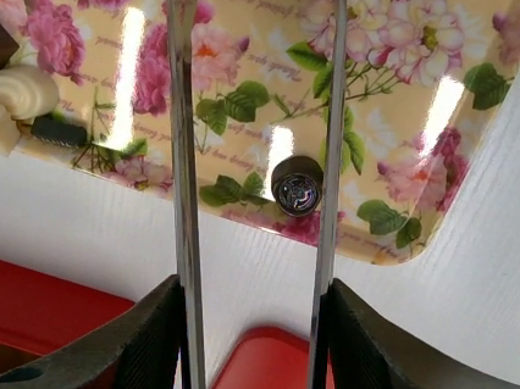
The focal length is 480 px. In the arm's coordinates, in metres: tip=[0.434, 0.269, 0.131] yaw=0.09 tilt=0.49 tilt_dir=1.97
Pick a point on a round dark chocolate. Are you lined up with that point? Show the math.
Round dark chocolate: at (298, 178)
Going straight down, the gripper lands at: (288, 190)
Error right in the image ≈ 0.006 m
Error up in the image ≈ 0.006 m
Image right, in the arm's axes = (cos(yaw), sin(yaw)) = (cos(0.09), sin(0.09)) = (0.996, 0.090)
Image up, in the arm's axes = (-sin(yaw), cos(yaw)) = (-0.090, 0.996)
Move = error right · image right + error up · image up = 0.006 · (0.996, 0.090) + 0.006 · (-0.090, 0.996) = (0.005, 0.007) m
Target = tip + move = (0.434, 0.269) + (0.005, 0.007) = (0.439, 0.276) m
Distance to move = √(0.005² + 0.007²) = 0.009 m
Lined up (within 0.02 m)? 0.009 < 0.02, so yes
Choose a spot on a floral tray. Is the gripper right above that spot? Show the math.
Floral tray: at (449, 9)
Going straight down, the gripper lands at: (288, 190)
Error right in the image ≈ 0.066 m
Error up in the image ≈ 0.081 m
Image right, in the arm's axes = (cos(yaw), sin(yaw)) = (cos(0.09), sin(0.09)) = (0.996, 0.090)
Image up, in the arm's axes = (-sin(yaw), cos(yaw)) = (-0.090, 0.996)
Move = error right · image right + error up · image up = 0.066 · (0.996, 0.090) + 0.081 · (-0.090, 0.996) = (0.058, 0.087) m
Target = tip + move = (0.434, 0.269) + (0.058, 0.087) = (0.492, 0.356) m
Distance to move = √(0.058² + 0.087²) = 0.105 m
Lined up (within 0.02 m)? 0.105 ≥ 0.02, so no
